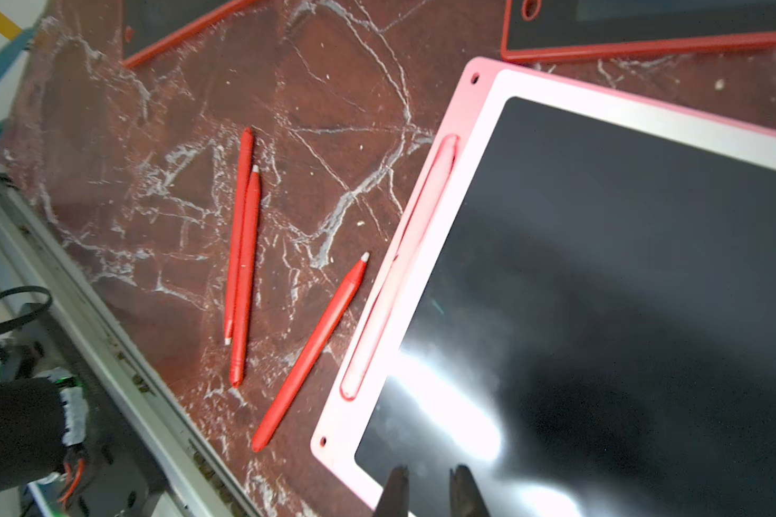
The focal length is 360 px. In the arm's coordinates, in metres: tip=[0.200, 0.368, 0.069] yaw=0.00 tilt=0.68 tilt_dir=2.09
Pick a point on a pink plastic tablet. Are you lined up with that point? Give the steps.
Pink plastic tablet: at (640, 298)
Going straight down, the gripper lands at: (477, 430)
Error right in the image ≈ 0.060 m
Error up in the image ≈ 0.049 m
Image right, in the arm's axes = (cos(yaw), sin(yaw)) = (cos(0.00), sin(0.00)) = (1.000, 0.000)
Image up, in the arm's axes = (-sin(yaw), cos(yaw)) = (0.000, 1.000)
Move = error right × image right + error up × image up = 0.060 × (1.000, 0.000) + 0.049 × (0.000, 1.000) = (0.060, 0.049) m
New position = tip + move = (0.200, 0.368) + (0.060, 0.049) = (0.260, 0.417) m
Length of the move = √(0.060² + 0.049²) = 0.077 m
Lined up (within 0.02 m)? 0.077 ≥ 0.02, so no
